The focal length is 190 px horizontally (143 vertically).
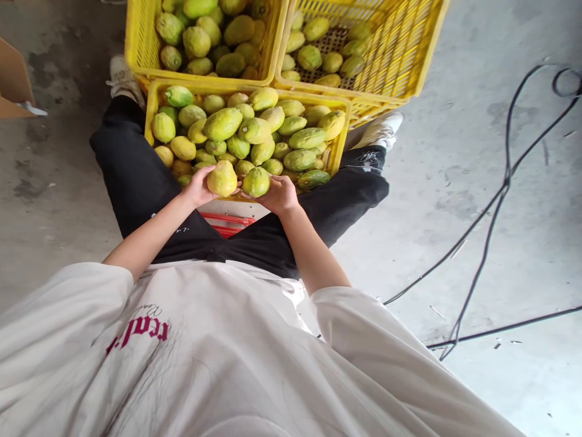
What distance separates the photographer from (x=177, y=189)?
37.8 cm

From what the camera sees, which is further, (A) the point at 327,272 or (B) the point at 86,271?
(A) the point at 327,272

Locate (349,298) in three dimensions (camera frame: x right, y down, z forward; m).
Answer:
(0.073, 0.144, 0.304)

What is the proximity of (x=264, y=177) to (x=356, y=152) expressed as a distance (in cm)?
42.9

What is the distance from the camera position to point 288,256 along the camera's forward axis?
0.376 metres

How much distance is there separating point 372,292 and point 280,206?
84.5 cm

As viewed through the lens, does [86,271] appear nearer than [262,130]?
Yes

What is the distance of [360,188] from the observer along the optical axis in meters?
0.477

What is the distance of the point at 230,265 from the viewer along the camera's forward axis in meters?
0.264

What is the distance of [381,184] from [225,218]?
419mm

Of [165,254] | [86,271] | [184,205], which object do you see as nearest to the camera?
[86,271]

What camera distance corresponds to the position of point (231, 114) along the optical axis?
36.2cm

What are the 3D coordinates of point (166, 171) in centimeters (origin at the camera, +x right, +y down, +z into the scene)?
(-27.5, -14.5, 36.9)

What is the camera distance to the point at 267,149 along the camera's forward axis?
46.8 cm

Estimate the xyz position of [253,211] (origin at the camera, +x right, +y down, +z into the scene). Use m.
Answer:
(-0.137, -0.034, 0.734)

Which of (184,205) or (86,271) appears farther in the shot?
(184,205)

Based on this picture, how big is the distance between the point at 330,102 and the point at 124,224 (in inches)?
23.80

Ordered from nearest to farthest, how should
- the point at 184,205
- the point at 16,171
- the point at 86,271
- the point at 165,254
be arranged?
the point at 86,271 < the point at 165,254 < the point at 184,205 < the point at 16,171

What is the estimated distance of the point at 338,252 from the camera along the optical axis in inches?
36.14

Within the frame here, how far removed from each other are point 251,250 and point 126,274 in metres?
0.205

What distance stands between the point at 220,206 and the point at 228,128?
38.7cm

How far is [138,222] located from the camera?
0.298 metres

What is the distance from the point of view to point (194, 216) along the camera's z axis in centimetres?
36.9
